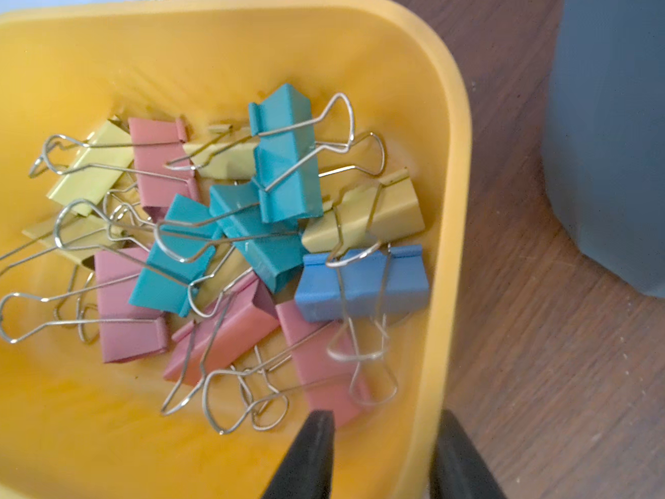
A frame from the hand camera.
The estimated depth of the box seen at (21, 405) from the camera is 18 centimetres.
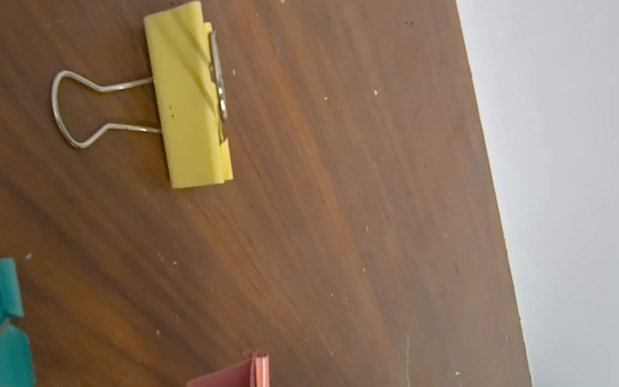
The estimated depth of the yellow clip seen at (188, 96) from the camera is 14 centimetres.
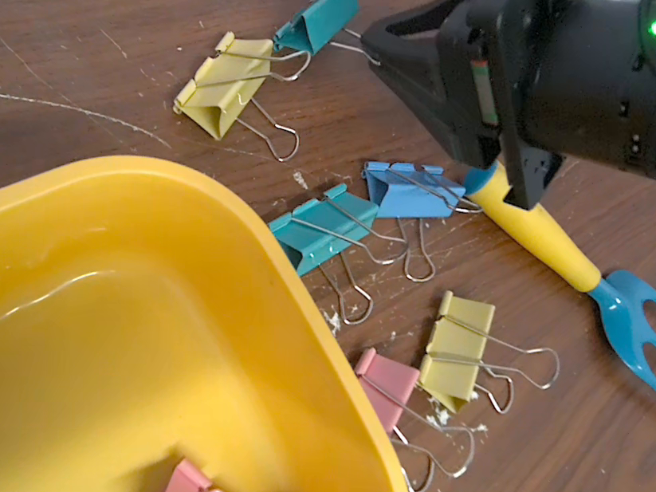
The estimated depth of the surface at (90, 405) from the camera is 19 centimetres.
